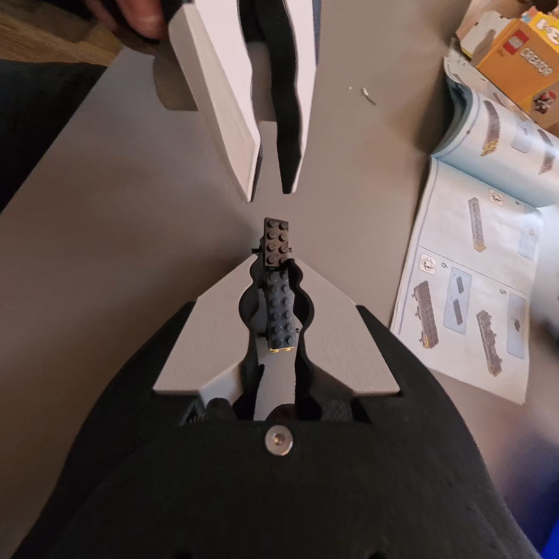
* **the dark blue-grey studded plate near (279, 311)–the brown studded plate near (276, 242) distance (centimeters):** 4
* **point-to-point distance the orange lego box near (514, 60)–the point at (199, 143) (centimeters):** 35
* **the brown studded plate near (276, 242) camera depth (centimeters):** 15
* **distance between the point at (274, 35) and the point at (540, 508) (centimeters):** 35
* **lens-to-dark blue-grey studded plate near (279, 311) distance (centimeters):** 15
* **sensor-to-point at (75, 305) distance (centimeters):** 15
